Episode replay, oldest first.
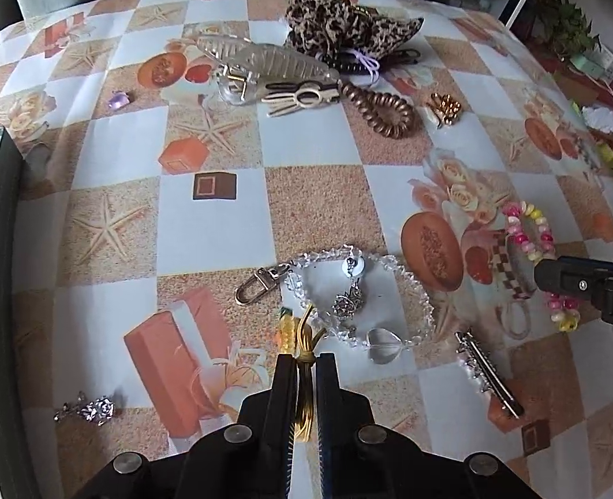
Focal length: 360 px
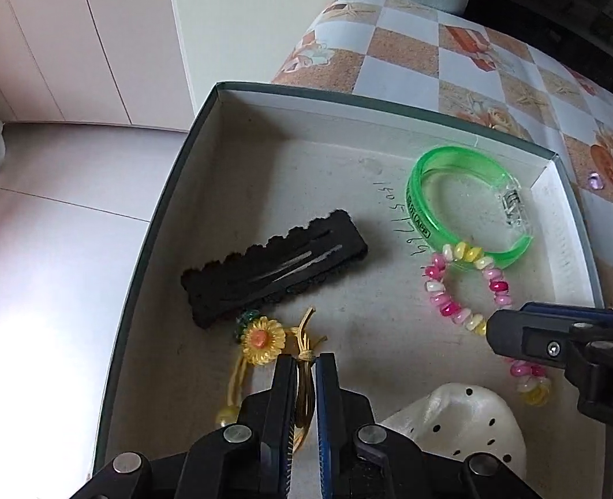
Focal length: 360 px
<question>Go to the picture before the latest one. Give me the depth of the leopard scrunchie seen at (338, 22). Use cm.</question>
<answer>23.8cm</answer>
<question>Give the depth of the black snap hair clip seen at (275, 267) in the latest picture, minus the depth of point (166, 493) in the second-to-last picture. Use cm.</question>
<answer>9.0cm</answer>
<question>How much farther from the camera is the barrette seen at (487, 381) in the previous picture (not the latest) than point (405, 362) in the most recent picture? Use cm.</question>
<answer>2.7cm</answer>
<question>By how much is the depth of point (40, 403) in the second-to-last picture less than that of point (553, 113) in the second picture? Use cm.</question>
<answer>12.7cm</answer>
